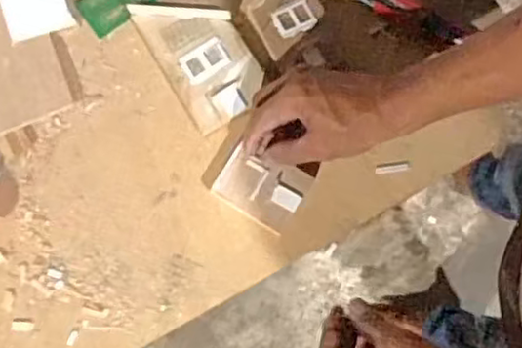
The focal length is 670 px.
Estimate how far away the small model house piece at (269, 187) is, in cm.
57.9
